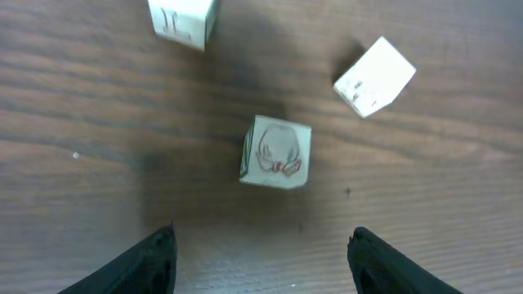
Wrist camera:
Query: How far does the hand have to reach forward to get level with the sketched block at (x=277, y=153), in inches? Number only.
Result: 1.7
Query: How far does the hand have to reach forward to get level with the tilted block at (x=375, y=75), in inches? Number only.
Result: 3.4
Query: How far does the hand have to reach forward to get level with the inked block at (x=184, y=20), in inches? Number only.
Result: 3.4
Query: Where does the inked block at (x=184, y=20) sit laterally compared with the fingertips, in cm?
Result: 4.2 left
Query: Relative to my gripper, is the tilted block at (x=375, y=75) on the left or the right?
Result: right
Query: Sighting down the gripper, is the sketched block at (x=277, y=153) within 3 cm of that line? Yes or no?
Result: yes
